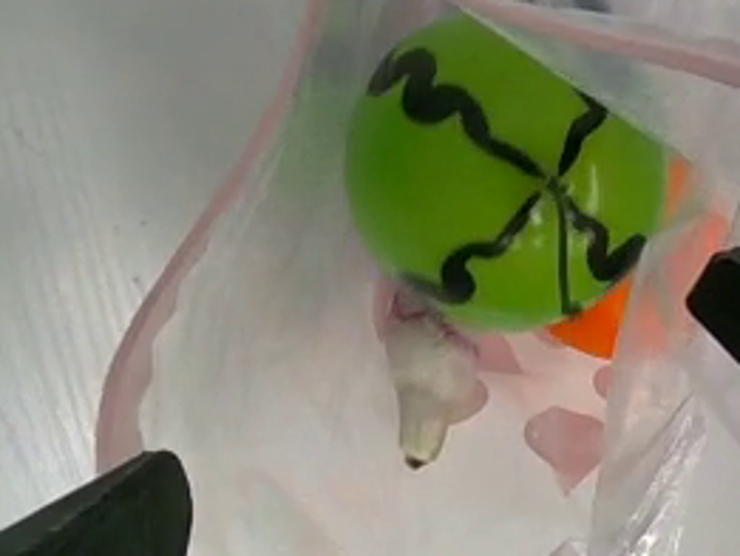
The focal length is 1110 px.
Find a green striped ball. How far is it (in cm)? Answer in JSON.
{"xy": [500, 174], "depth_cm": 26.2}
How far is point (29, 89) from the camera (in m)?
0.306
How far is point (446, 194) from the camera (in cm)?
26.5
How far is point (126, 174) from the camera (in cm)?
32.4
